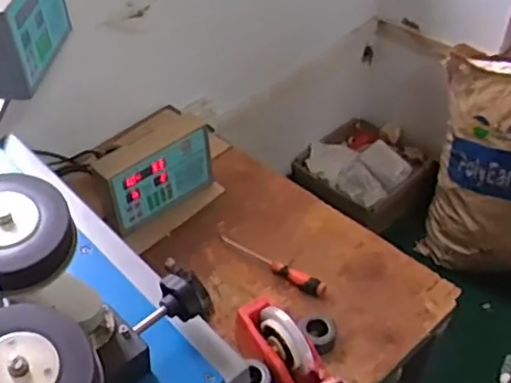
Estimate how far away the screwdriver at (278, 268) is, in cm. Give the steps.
Opposite edges: (220, 240), (326, 289)
True size across the view ≈ 20.8 cm
Apparent size = sqrt((326 - 220)^2 + (289 - 240)^2) = 117 px
Focal length ≈ 660 px
Depth = focal length * true size / apparent size = 660 * 20.8 / 117 = 117.3 cm
